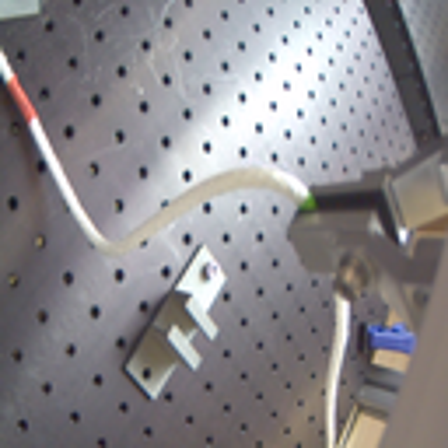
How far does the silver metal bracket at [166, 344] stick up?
I'd say 29 millimeters.
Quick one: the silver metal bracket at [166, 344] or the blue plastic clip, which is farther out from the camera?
The more distant is the blue plastic clip.
